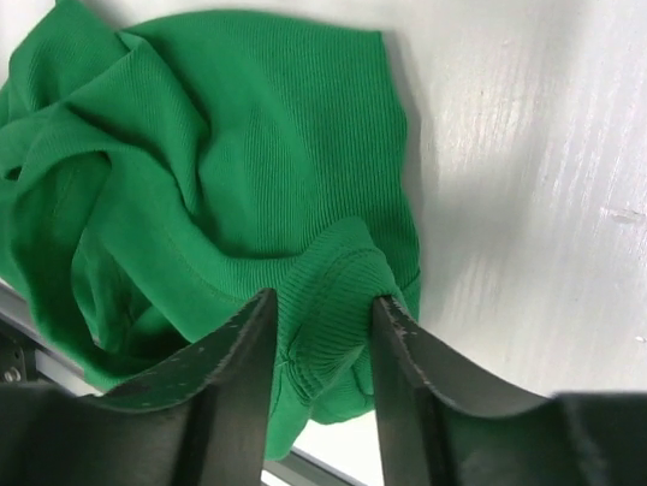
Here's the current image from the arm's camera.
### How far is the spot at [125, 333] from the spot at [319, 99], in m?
0.197 m

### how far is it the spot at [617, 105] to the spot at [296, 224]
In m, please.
0.122 m

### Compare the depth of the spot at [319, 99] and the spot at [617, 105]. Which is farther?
the spot at [319, 99]

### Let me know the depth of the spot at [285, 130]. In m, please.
0.192 m

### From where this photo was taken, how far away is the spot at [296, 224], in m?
0.194 m

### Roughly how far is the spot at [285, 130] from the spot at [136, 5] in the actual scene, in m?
0.128 m

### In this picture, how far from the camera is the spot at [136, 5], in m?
0.247 m

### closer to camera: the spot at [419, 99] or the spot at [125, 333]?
the spot at [419, 99]

